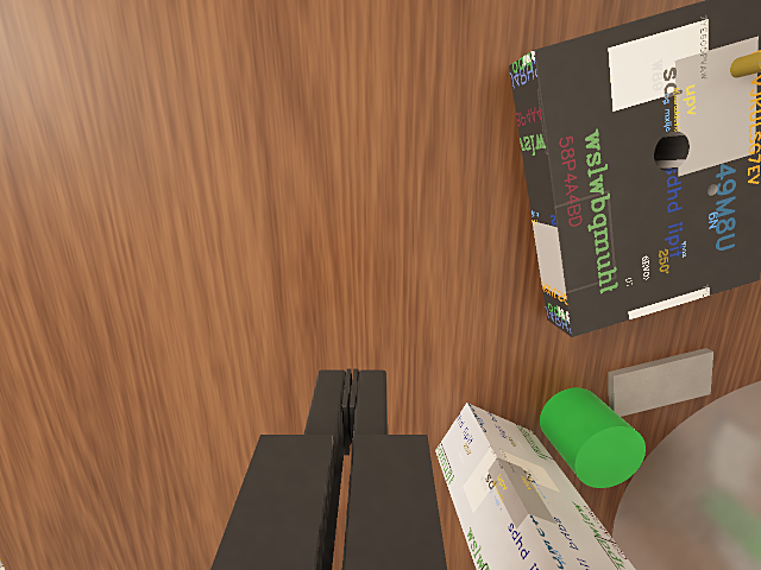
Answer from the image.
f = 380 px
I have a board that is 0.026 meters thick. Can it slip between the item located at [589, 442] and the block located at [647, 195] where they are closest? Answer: Yes.
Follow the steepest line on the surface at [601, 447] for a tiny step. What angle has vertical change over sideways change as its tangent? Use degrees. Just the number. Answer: 0
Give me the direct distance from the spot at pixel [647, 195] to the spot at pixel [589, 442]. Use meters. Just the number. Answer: 0.137
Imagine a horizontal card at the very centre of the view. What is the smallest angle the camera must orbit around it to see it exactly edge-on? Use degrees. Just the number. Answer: 72
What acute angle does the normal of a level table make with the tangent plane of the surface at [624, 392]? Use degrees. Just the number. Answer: 90
